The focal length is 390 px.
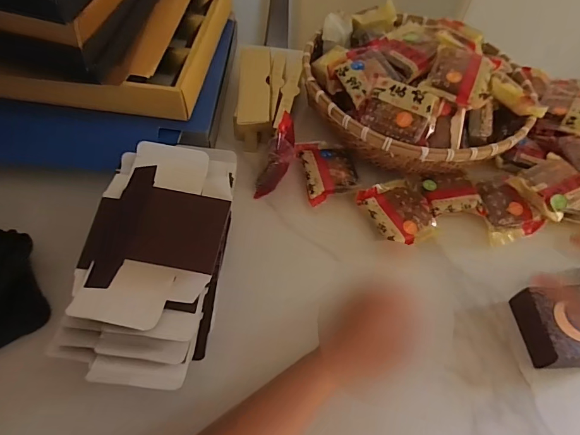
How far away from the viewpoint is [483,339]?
0.49 m

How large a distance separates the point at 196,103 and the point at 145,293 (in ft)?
1.01

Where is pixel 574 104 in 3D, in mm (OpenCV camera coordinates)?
(461, -184, 635)

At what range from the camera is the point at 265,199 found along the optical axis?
580mm

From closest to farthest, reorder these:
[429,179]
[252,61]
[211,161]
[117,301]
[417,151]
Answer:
[117,301] < [211,161] < [417,151] < [429,179] < [252,61]

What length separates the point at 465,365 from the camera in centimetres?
46.9

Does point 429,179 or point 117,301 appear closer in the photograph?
point 117,301

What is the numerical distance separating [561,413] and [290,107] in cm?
53.6

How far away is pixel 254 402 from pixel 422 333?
0.736ft

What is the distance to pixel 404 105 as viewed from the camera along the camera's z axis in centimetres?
52.4

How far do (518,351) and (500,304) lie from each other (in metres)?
0.06

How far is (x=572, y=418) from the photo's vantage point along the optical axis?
443 mm

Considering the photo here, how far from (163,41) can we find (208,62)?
0.07 meters

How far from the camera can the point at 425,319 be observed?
49.3cm

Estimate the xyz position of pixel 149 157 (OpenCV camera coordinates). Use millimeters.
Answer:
(-159, -68, 443)

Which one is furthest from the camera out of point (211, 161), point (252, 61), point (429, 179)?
point (252, 61)

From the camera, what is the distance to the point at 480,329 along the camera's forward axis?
49.3 cm

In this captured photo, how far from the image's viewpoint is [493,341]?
48.6 cm

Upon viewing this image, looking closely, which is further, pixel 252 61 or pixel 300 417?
pixel 252 61

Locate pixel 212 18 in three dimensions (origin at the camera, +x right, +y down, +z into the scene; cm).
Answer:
(-12.5, -32.1, 63.2)

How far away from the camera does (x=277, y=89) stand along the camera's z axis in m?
0.64

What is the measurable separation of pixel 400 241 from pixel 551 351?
0.673 feet

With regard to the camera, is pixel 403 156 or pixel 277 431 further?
pixel 403 156
